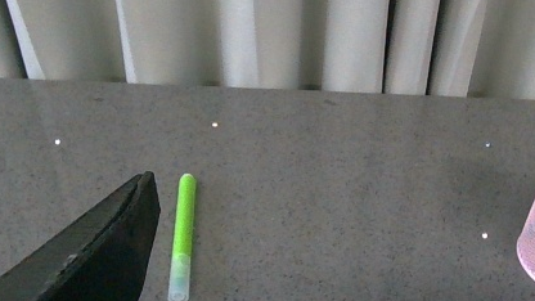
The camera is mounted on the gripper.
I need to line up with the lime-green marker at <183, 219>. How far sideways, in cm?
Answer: 12.2 centimetres to the left.
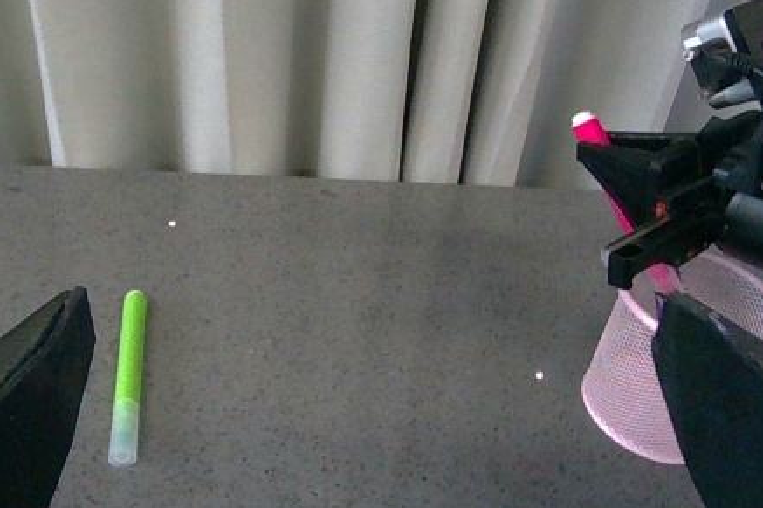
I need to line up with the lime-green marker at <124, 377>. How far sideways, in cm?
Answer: 11.9 centimetres to the left.
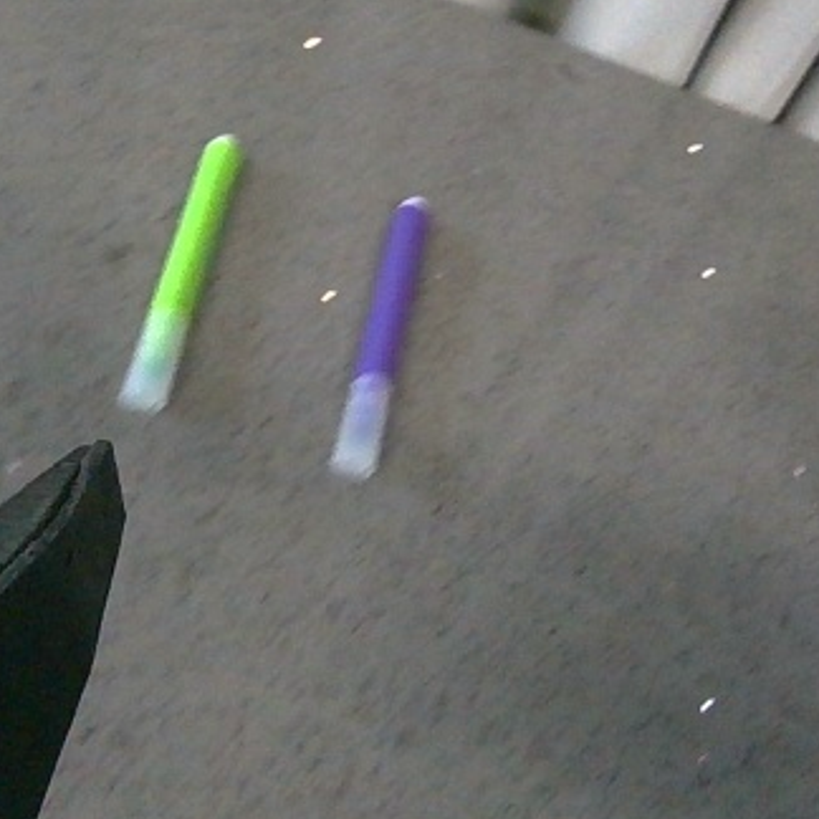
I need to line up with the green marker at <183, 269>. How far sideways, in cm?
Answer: 10.2 centimetres to the left.
